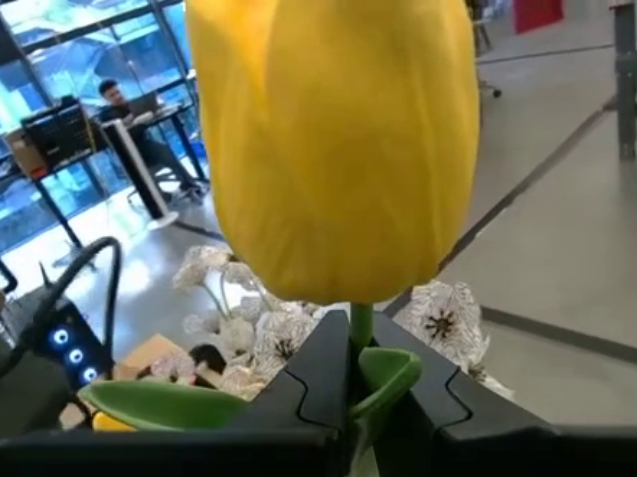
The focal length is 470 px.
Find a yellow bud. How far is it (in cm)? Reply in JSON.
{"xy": [336, 137], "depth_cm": 7.0}
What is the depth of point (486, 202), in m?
2.675
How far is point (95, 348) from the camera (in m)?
2.193
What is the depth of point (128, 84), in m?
4.702
